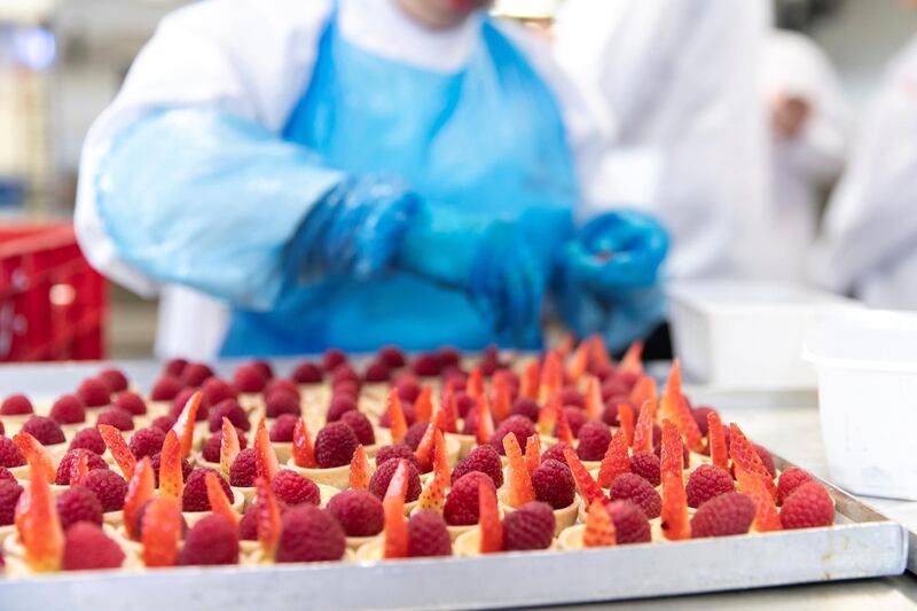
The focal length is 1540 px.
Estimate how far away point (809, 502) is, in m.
0.529
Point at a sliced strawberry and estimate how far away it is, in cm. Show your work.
Location: (138, 494)
Edge pixels: (127, 537), (148, 456)
Size in pixels = sqrt((148 - 127)**2 + (537 - 456)**2) = 84 px
Actual size ~ 2.8 cm
Depth = focal length * actual size / size in pixels = 1540 * 2.8 / 84 = 51.3 cm
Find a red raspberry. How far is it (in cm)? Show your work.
Location: (310, 535)
Edge pixels: (281, 532), (345, 541)
Size in pixels = sqrt((345 - 281)**2 + (541 - 532)**2) = 65 px
Actual size ~ 2.1 cm
Depth = focal length * actual size / size in pixels = 1540 * 2.1 / 65 = 49.8 cm
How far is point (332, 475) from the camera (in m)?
0.607
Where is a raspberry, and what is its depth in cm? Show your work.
Location: (723, 516)
Edge pixels: (691, 527), (753, 506)
Size in pixels = sqrt((753 - 691)**2 + (527 - 506)**2) = 65 px
Actual size ~ 2.2 cm
Depth = focal length * actual size / size in pixels = 1540 * 2.2 / 65 = 52.1 cm
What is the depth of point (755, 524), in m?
0.531
